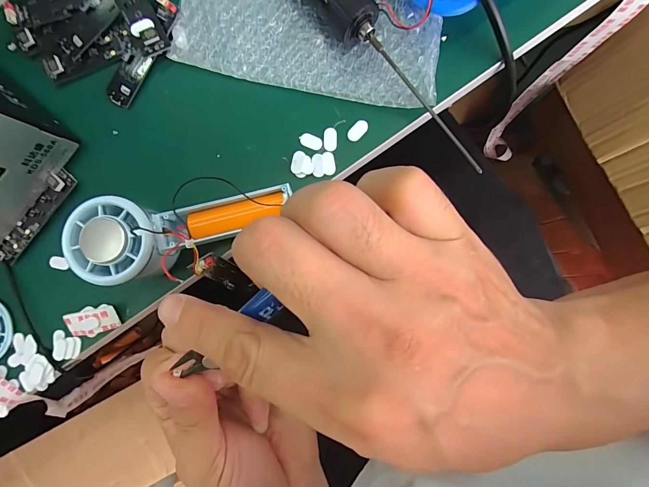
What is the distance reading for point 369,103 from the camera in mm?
261

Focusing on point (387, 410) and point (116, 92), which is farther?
point (116, 92)

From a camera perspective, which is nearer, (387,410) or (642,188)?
(387,410)

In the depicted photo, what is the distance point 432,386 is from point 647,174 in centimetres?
42.5

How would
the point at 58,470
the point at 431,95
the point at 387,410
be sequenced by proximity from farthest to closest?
1. the point at 58,470
2. the point at 431,95
3. the point at 387,410

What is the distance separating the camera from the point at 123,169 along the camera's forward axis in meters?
0.292

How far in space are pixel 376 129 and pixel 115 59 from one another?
225mm

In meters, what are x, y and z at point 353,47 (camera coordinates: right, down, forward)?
(0.022, -0.152, 0.263)

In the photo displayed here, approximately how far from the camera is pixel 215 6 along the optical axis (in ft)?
0.889

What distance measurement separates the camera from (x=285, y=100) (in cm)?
27.1

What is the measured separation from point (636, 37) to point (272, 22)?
0.360 metres

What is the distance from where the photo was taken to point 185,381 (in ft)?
0.513

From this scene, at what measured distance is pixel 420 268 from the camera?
108mm

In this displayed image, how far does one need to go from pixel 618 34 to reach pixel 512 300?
39.7 centimetres

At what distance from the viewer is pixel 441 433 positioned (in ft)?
0.354

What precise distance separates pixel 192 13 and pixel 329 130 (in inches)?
5.76

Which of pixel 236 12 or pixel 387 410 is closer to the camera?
pixel 387 410

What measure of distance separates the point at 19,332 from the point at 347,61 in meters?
0.352

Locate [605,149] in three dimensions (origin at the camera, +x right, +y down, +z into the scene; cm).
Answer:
(31.5, -10.6, 38.3)

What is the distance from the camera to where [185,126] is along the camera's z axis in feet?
0.929

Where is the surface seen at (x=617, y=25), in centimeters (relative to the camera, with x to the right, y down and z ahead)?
(25.8, -19.2, 30.0)

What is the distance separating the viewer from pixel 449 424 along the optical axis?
0.108 metres

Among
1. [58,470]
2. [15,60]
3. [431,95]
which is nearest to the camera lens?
[431,95]
